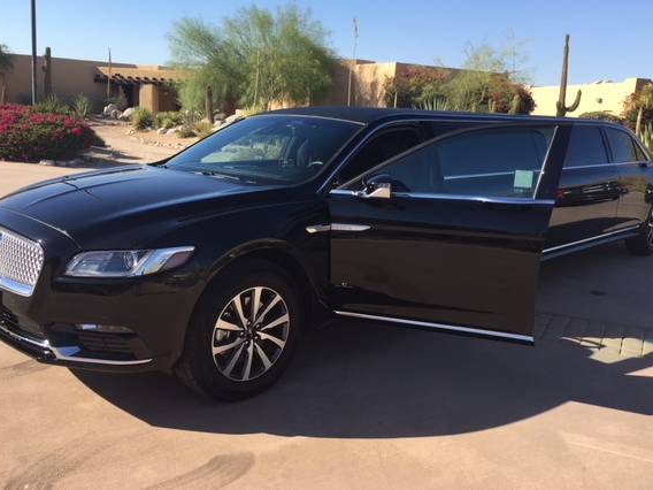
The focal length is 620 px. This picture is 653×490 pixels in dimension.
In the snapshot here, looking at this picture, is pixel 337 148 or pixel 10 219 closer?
pixel 10 219

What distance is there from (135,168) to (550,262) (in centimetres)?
507

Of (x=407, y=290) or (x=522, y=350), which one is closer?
(x=407, y=290)

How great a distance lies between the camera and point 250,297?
141 inches

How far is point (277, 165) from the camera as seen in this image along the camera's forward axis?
14.9 ft

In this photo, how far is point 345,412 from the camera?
3633 millimetres

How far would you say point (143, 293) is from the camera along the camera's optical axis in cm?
315

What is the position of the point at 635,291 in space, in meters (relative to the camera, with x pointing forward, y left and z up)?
(6.45, -3.19, -0.48)

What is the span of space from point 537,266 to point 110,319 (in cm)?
249

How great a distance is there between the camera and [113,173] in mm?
4534

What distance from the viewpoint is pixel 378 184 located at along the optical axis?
3.88 meters

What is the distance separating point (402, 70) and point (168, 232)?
32.6m

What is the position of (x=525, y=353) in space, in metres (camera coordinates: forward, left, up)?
(4.66, -1.49, -0.81)

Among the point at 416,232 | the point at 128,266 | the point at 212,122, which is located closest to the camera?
the point at 128,266

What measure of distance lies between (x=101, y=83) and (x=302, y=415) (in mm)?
52901

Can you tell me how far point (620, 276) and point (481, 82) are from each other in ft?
78.2

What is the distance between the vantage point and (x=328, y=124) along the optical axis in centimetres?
463

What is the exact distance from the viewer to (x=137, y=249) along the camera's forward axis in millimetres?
3174

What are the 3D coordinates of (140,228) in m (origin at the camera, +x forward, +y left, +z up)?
(3.24, 0.97, 0.09)

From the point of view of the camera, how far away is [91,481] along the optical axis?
2887mm

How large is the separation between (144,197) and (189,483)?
1.63m

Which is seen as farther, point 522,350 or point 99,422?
point 522,350

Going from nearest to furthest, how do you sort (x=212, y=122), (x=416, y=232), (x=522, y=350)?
1. (x=416, y=232)
2. (x=522, y=350)
3. (x=212, y=122)
